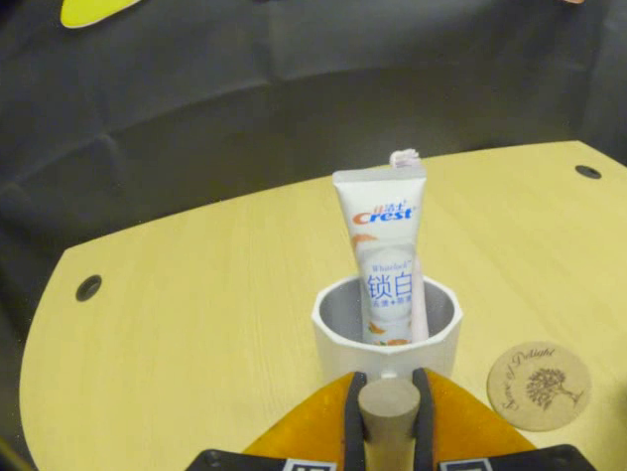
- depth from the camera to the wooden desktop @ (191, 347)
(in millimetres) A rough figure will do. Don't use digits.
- Three hundred thirty-two millimetres.
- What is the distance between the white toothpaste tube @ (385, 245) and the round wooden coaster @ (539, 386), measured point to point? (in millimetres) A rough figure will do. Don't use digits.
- Two hundred forty-three millimetres.
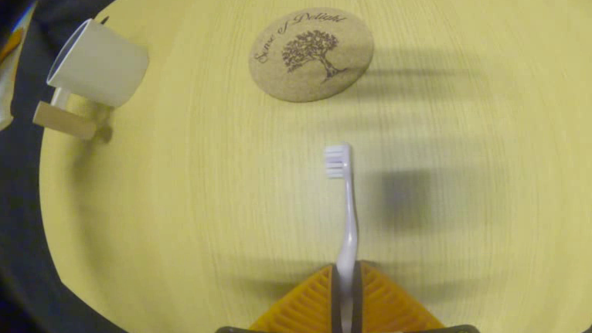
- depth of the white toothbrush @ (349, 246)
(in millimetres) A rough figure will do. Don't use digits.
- One hundred forty-three millimetres.
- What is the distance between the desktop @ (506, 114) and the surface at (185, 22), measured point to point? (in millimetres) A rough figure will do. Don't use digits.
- Three hundred thirty-four millimetres.
